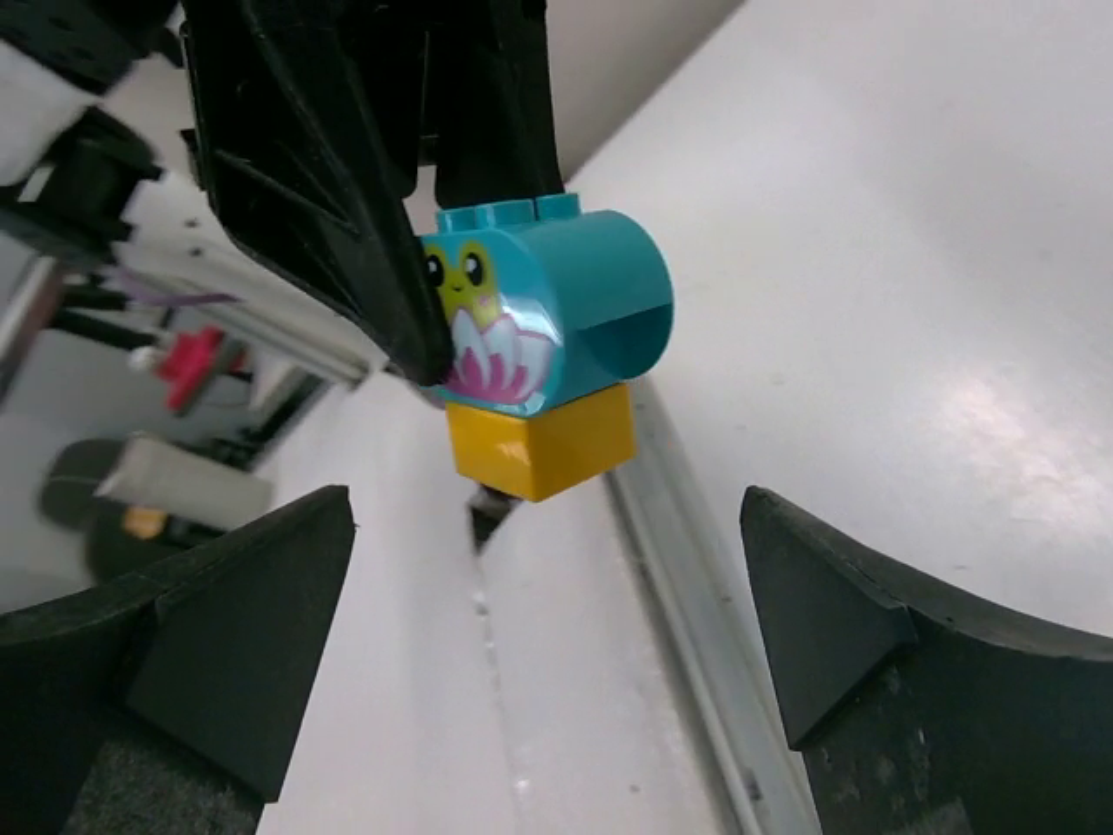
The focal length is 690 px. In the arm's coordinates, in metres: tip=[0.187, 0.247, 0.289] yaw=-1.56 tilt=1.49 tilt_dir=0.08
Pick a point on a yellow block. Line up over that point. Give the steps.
Yellow block: pixel (539, 456)
Where the gripper would land: (545, 500)
Gap right in the picture ≈ 0.004 m
Gap up in the picture ≈ 0.007 m
Picture right, in the arm's axes = (cos(yaw), sin(yaw)) = (cos(-1.56), sin(-1.56)) = (0.011, -1.000)
Picture up, in the arm's axes = (-sin(yaw), cos(yaw)) = (1.000, 0.011)
Move = gap right × picture right + gap up × picture up = 0.004 × (0.011, -1.000) + 0.007 × (1.000, 0.011) = (0.007, -0.004) m
Goal = tip + move = (0.187, 0.247) + (0.007, -0.004) = (0.194, 0.243) m
Distance to move = √(0.007² + (-0.004)²) = 0.008 m
Lined up before the move (within 0.02 m)? 0.008 < 0.02, so yes
